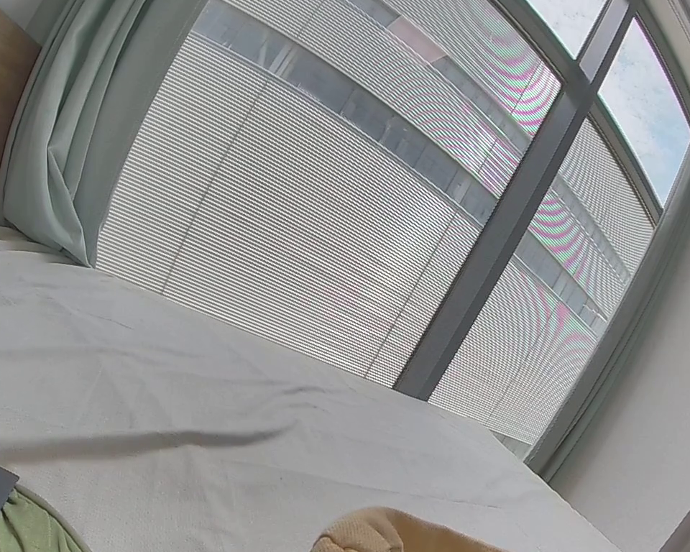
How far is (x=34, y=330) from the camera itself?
48.8 centimetres

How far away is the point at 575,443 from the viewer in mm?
1652

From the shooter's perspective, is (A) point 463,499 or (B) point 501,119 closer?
(A) point 463,499

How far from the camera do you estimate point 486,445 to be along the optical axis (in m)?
1.218

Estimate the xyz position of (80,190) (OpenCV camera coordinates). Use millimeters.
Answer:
(-684, -257, 885)

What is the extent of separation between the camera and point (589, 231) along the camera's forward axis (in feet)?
5.481

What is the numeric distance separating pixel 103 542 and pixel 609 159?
2298 mm

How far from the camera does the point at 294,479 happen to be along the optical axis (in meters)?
0.470

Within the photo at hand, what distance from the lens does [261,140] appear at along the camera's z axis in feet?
3.731

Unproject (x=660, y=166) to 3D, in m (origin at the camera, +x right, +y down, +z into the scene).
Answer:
(1.867, -0.788, 1.849)

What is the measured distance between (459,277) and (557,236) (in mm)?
534

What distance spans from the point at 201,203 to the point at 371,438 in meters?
0.826

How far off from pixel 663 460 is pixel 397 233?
5.640 feet

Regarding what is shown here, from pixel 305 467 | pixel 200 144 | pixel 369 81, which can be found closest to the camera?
pixel 305 467

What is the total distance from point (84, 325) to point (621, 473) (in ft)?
7.460

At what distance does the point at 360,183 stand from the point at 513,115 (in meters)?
0.789

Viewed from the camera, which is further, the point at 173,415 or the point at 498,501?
the point at 498,501

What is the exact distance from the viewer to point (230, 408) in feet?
1.939

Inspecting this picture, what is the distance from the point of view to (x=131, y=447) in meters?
0.368

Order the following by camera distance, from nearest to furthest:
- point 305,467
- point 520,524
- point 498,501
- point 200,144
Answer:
point 305,467 < point 520,524 < point 498,501 < point 200,144

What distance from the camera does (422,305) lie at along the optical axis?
149.4cm

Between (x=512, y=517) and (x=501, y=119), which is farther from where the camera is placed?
(x=501, y=119)

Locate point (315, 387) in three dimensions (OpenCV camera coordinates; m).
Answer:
(-0.079, 0.281, 0.926)
